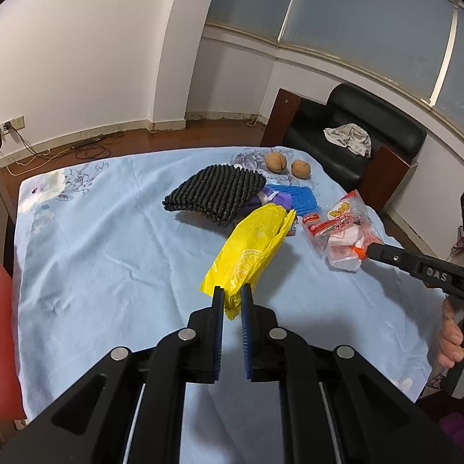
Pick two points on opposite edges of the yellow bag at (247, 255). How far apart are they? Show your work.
True span ≈ 3.3 cm
Edge pixels: (225, 242), (265, 266)
Apparent span = sqrt((265 - 225)^2 + (266 - 242)^2) = 47 px
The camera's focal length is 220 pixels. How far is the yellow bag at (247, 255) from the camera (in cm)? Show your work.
Depth = focal length * true span / apparent span = 220 * 3.3 / 47 = 15.4 cm
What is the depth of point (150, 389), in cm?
5.0
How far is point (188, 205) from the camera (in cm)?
20.3
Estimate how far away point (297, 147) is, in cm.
114.7
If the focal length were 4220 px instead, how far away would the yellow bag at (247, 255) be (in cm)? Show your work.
Depth = focal length * true span / apparent span = 4220 * 3.3 / 47 = 296.3 cm
